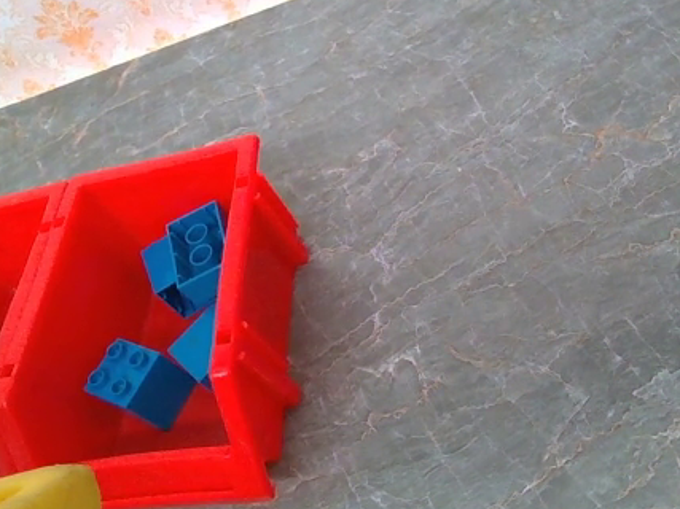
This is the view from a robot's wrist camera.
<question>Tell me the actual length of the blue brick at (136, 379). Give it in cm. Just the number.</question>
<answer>4.7</answer>
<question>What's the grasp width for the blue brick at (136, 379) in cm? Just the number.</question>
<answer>3.1</answer>
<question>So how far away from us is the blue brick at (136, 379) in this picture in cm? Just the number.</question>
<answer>31.6</answer>
